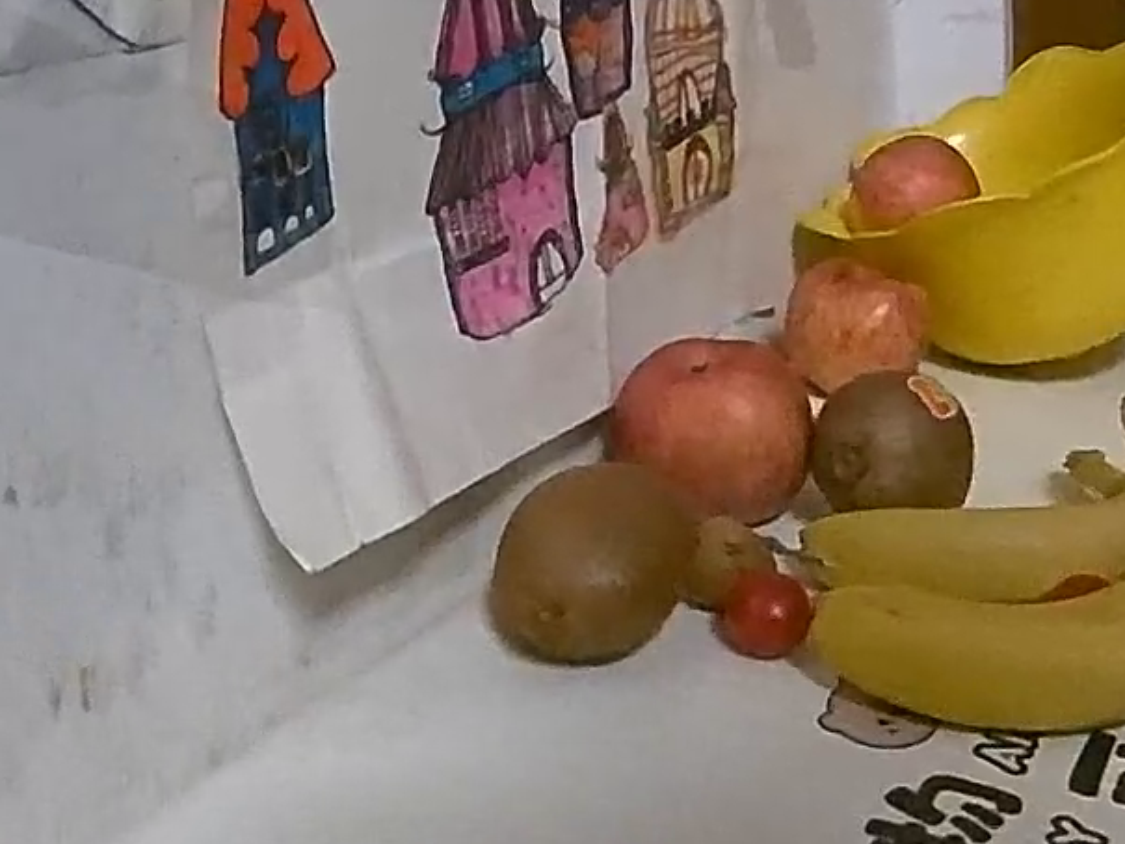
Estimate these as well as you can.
[request] To reach the large apple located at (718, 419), which way would the yellow bowl located at (1090, 225) need to slide across the image, right or left?
[reply] left
[request] Direction check: does moving the yellow bowl located at (1090, 225) to the kiwi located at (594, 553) mean going left or right in the image?
[reply] left
[request] Would the kiwi be too wide to fit between fingers spread 0.02 meters apart?
[reply] yes
[request] Relative to the kiwi, tell me if the cherry tomato located at (770, 612) is right or left in the image.
[reply] right
[request] Relative to the large apple, is the kiwi up or down in the image?
[reply] down
